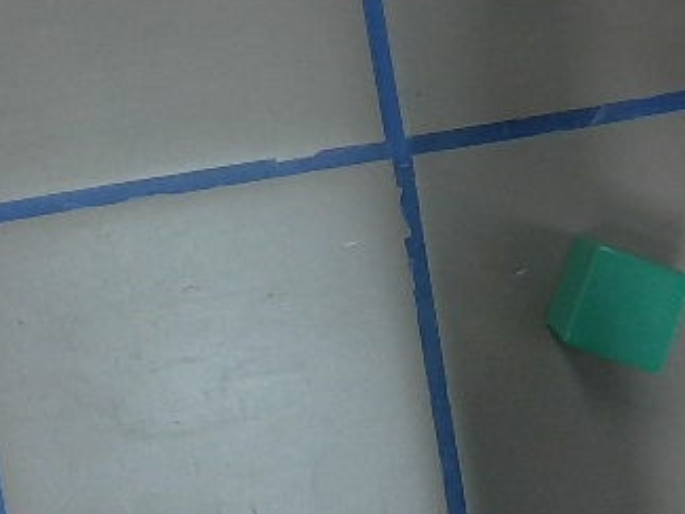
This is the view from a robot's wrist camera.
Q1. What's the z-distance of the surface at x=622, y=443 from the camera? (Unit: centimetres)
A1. 51.4 centimetres

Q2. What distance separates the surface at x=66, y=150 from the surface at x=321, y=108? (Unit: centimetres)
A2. 13.1 centimetres

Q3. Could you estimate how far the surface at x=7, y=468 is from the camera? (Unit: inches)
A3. 20.5 inches

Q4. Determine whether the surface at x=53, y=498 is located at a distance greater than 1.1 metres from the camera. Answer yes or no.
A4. no

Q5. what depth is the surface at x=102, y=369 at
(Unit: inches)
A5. 20.2 inches

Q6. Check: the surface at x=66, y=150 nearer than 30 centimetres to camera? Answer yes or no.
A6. no

